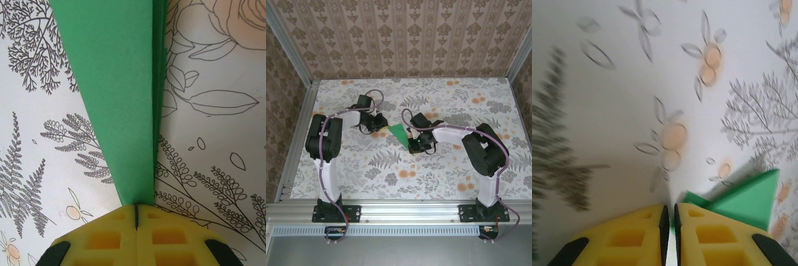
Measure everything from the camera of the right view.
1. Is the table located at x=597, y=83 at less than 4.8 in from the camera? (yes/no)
Yes
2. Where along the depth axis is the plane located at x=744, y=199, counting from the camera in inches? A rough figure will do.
5 in
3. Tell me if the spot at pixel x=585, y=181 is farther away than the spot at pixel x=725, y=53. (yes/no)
No
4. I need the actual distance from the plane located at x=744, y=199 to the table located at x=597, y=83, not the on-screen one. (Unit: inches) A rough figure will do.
4 in
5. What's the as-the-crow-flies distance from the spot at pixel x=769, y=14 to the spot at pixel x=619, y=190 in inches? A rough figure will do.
4 in
